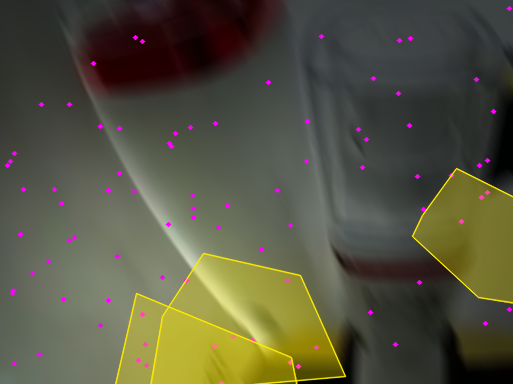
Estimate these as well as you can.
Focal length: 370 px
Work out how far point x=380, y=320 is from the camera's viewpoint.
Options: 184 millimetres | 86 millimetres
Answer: 86 millimetres
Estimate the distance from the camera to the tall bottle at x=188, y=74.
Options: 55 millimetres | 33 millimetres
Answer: 55 millimetres
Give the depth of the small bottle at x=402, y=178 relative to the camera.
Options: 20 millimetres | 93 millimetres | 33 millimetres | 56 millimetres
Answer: 56 millimetres
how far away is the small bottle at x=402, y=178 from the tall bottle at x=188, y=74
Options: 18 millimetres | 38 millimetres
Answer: 38 millimetres
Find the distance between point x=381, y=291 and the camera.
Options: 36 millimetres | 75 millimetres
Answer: 75 millimetres
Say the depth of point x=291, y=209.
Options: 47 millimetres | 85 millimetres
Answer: 85 millimetres
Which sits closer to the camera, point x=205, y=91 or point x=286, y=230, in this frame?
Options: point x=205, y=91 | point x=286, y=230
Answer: point x=205, y=91
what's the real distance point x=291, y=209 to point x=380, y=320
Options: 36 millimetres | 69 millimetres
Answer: 36 millimetres
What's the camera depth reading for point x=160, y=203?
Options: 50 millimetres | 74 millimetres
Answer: 74 millimetres
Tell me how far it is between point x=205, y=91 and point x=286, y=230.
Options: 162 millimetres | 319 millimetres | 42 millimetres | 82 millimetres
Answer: 42 millimetres
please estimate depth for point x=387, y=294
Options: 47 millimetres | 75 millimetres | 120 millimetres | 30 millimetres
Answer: 75 millimetres
